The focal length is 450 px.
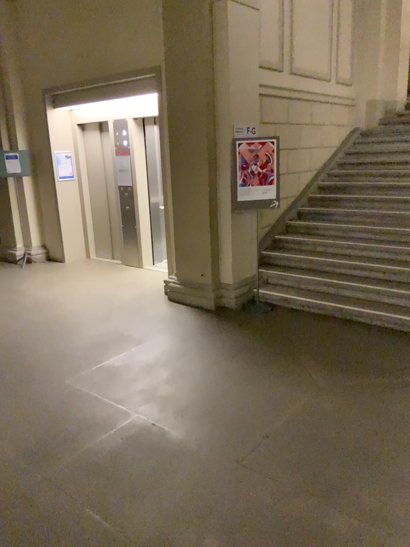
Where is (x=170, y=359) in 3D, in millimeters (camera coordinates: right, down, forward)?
(-283, 778, 3848)

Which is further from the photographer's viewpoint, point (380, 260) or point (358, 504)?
point (380, 260)

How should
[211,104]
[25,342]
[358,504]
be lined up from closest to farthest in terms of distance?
[358,504] < [25,342] < [211,104]

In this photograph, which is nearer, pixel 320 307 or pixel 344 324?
pixel 344 324

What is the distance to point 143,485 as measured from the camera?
2.38 metres

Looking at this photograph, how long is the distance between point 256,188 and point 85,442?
296cm

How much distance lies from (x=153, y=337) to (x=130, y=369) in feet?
2.23

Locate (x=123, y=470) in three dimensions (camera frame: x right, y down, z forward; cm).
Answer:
(-44, 112, 250)

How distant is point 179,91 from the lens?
4.77 meters

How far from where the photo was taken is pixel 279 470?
2459 mm

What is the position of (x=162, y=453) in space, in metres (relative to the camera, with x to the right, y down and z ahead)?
(-0.24, 1.08, 2.62)

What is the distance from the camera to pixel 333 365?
11.8ft

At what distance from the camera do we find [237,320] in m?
4.67

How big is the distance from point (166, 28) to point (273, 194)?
205 cm

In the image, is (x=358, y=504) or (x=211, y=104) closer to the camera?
(x=358, y=504)

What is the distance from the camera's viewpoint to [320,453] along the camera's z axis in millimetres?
2584

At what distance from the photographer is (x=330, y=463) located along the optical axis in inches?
98.3

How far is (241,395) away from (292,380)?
44 cm

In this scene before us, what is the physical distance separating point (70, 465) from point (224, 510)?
36.3 inches

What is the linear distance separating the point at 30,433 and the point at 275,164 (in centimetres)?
339

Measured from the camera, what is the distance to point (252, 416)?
116 inches

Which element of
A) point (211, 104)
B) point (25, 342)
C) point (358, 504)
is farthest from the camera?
point (211, 104)

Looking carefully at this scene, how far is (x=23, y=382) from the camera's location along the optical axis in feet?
11.5
